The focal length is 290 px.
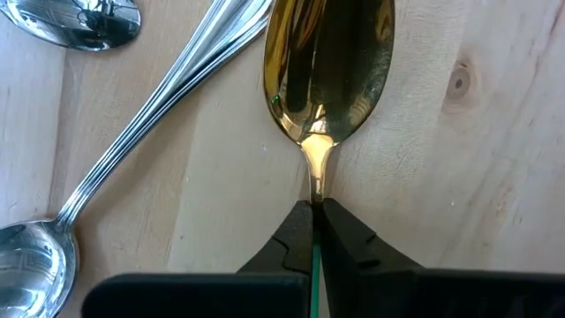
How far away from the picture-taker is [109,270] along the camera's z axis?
115 millimetres

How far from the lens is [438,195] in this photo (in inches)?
4.38

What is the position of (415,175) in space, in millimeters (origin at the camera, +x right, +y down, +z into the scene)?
(50, 5, 110)

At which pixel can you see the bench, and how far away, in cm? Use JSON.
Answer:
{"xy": [441, 177], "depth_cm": 11.0}

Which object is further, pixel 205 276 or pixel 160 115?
pixel 160 115

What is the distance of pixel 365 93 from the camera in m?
0.101

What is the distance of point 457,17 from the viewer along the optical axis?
0.334 ft

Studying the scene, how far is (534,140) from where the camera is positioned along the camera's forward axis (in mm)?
108

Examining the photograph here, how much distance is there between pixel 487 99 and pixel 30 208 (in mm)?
180

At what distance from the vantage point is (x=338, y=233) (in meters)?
0.076

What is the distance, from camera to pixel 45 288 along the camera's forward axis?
10.2 centimetres

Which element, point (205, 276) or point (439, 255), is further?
point (439, 255)

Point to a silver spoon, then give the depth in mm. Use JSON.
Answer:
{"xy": [132, 132], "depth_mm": 103}

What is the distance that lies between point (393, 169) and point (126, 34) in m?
0.110

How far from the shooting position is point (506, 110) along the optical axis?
0.107m

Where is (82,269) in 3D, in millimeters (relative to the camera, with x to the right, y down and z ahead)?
(-82, 44, 115)

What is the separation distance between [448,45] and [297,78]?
0.057 meters

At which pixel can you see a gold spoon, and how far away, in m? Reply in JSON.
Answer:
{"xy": [328, 71], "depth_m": 0.099}
